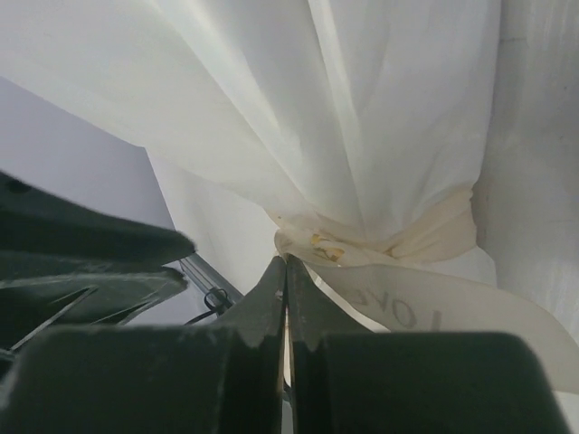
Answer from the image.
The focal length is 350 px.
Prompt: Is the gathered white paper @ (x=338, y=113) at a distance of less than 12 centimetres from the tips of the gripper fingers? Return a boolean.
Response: true

